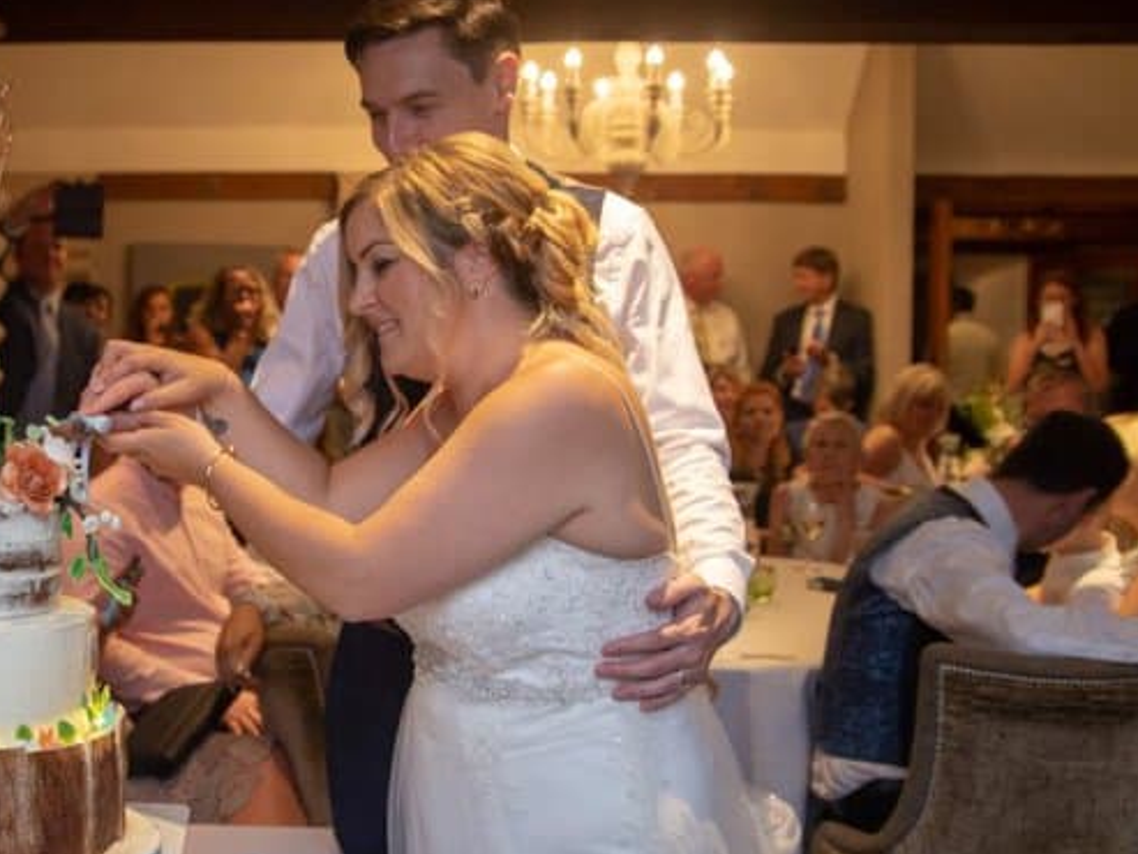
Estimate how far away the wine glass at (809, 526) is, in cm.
445.3
